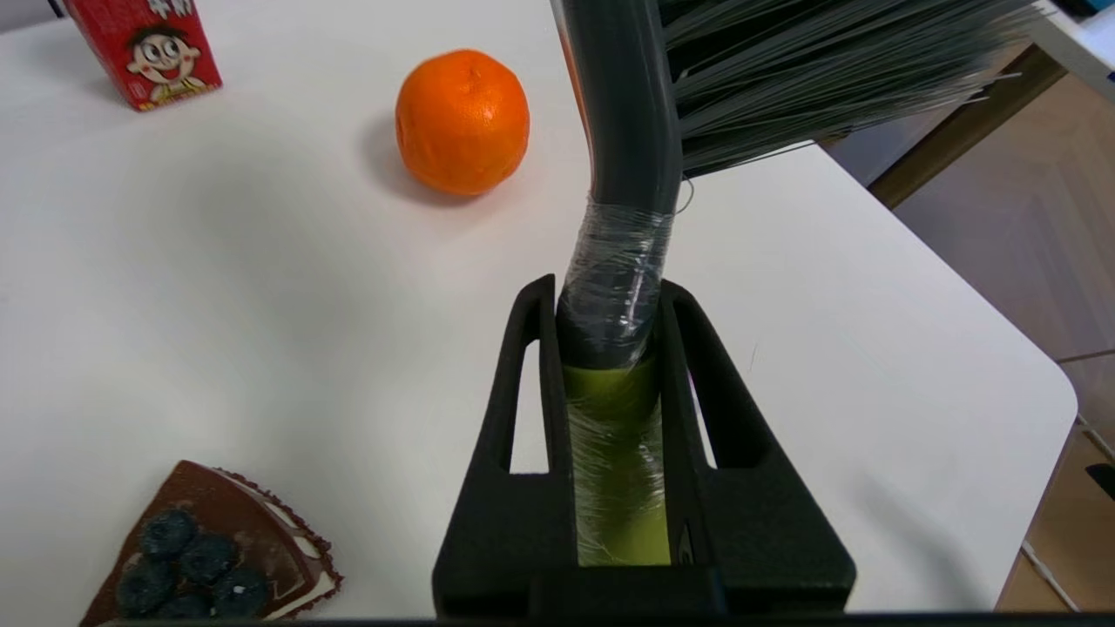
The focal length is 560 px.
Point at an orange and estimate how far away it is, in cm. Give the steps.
Location: (462, 123)
Endpoints: (462, 49), (462, 198)
Size in the image = 198 − 49 = 149 px
True size ≈ 7.6 cm
Depth = focal length × true size / size in the image = 560 × 7.6 / 149 = 28.6 cm
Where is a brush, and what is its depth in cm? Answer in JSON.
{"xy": [615, 454], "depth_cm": 11.2}
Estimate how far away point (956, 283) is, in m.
0.42
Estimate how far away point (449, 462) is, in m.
0.27
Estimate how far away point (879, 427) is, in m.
0.34
